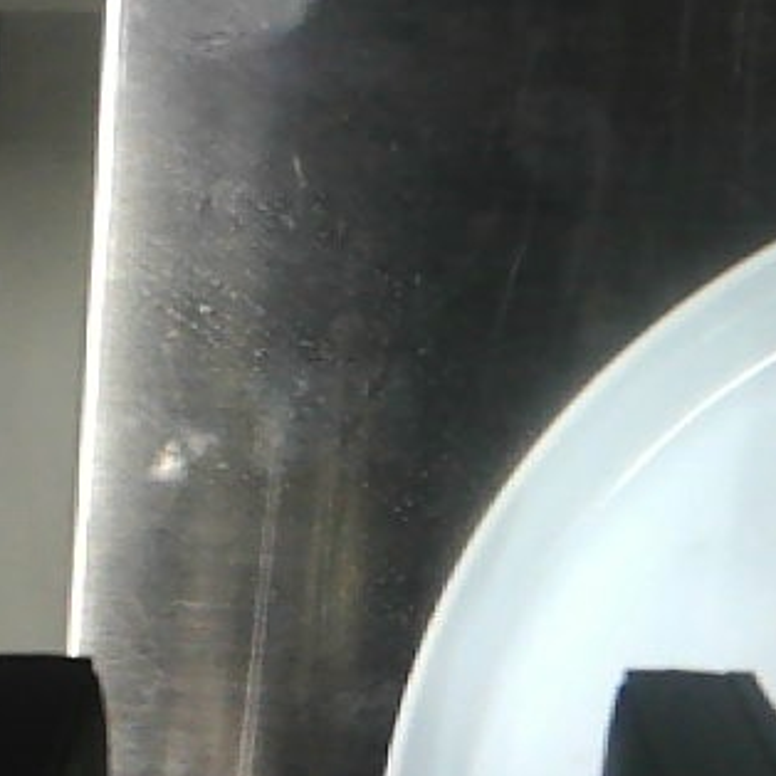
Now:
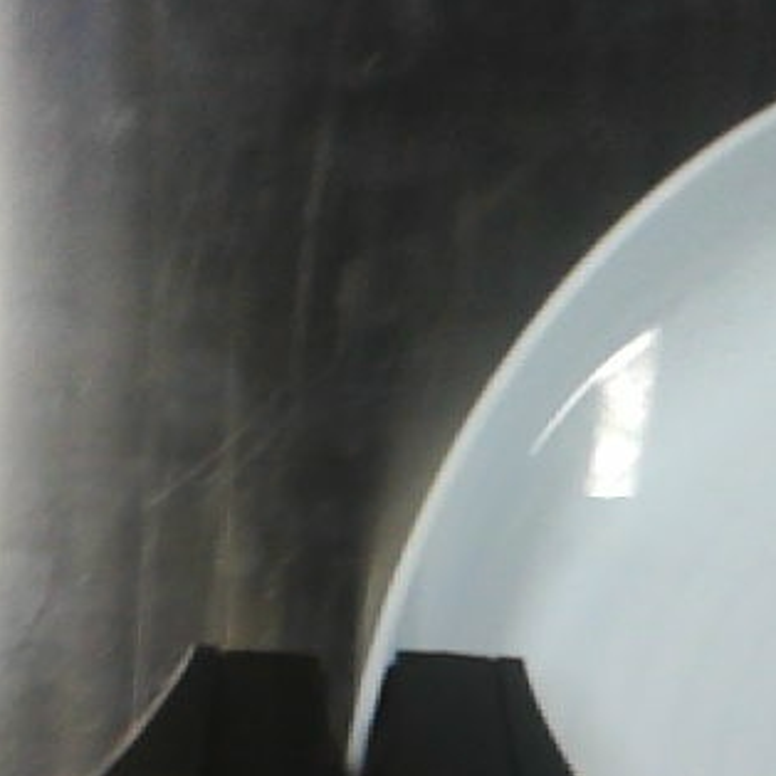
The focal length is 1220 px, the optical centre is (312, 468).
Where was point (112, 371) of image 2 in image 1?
[448, 95]
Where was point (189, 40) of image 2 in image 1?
out of view
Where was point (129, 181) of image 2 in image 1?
out of view
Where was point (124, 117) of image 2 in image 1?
out of view
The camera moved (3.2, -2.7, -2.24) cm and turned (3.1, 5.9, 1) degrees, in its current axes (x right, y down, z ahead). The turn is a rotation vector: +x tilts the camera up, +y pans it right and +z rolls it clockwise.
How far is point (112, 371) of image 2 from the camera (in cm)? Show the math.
Match in image 1: (448, 95)
Lens distortion: small
Corrected for the turn = (448, 95) rotated by (-3.1, -5.9, -1) degrees = (315, 167)
Shift in y = 167 - 371 = -204 px
Pixels from centre = 167 - 468 = -301 px
Depth = (focal length * move down - pixels from centre * move ahead) / shift = (1220 * (-2.7) - (-301) * (-2.24)) / (-204) = (-3294 - 674.24) / (-204) = -3968.24 / (-204) = 19.5 cm
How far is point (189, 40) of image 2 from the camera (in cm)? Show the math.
Match in image 1: out of view, so can't triangulate
Depth ≈ 19.4 cm
